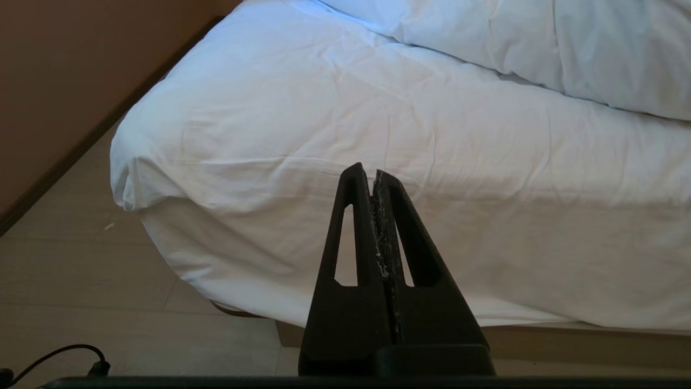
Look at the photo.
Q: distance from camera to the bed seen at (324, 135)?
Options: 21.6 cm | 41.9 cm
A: 41.9 cm
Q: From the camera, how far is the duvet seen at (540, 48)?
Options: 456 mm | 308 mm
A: 456 mm
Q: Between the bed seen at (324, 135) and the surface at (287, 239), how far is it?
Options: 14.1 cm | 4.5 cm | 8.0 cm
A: 14.1 cm
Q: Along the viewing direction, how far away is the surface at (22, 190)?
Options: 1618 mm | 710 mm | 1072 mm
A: 1072 mm
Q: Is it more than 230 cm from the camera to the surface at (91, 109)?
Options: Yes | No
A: No
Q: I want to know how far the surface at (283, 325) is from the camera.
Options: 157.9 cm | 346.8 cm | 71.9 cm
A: 71.9 cm
